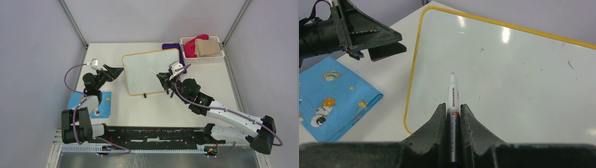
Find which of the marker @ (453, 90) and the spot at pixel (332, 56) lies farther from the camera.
the spot at pixel (332, 56)
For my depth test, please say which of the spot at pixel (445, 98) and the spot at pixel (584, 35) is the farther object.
the spot at pixel (584, 35)
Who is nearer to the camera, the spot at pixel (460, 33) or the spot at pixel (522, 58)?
the spot at pixel (522, 58)
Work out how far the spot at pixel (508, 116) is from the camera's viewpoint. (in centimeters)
31.8 centimeters
